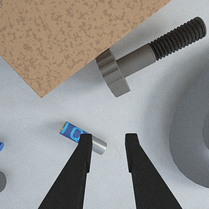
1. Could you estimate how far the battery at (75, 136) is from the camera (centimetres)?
Approximately 16.9 centimetres
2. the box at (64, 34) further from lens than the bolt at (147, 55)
No
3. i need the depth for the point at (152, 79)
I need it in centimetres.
Approximately 15.7 centimetres
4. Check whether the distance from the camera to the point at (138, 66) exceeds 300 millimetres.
No
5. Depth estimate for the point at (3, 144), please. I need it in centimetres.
Approximately 18.8 centimetres
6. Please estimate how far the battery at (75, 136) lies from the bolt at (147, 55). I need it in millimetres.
Approximately 102 millimetres
